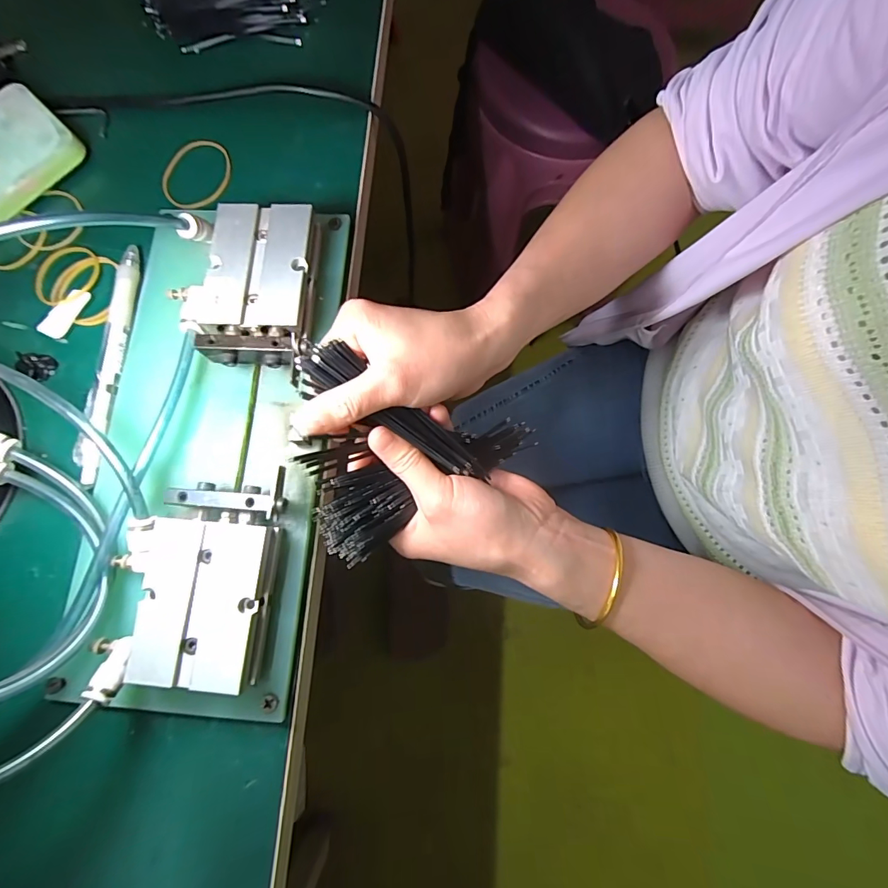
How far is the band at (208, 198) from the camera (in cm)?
28.9
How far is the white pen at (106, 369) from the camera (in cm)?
25.5
